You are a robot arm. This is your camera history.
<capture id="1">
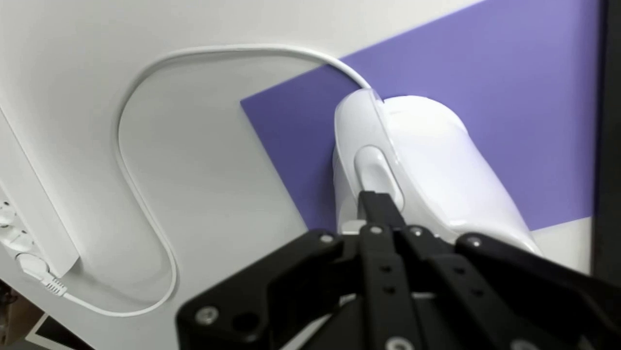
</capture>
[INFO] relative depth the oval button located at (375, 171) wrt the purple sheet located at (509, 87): -132 millimeters
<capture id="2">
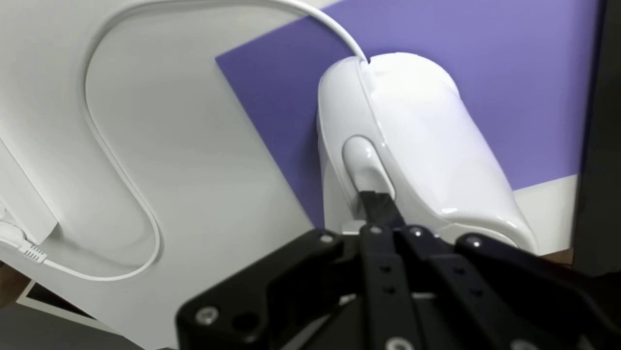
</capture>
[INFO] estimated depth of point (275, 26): 296 millimeters
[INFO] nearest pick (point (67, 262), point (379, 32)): point (379, 32)
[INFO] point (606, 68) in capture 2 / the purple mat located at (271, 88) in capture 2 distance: 290 millimeters
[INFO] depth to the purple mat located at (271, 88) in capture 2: 330 millimeters
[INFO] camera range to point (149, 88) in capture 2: 335 millimeters
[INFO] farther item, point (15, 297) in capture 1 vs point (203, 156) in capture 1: point (15, 297) in capture 1
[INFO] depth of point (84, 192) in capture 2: 422 millimeters
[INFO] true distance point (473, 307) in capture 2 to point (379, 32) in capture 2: 261 millimeters
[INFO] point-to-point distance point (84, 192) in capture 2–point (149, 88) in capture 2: 178 millimeters
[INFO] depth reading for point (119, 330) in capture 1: 556 millimeters
